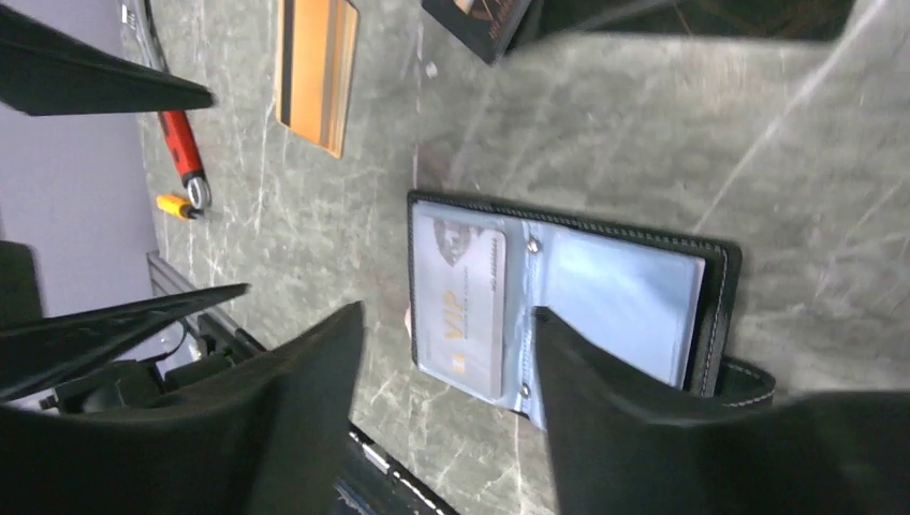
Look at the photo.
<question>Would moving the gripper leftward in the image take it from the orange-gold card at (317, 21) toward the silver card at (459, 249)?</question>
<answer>no</answer>
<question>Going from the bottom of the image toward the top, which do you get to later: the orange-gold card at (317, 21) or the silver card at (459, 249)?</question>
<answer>the orange-gold card</answer>
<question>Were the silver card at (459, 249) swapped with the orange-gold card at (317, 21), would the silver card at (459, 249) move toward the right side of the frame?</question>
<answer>no</answer>
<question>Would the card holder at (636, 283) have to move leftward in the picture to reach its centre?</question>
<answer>yes</answer>
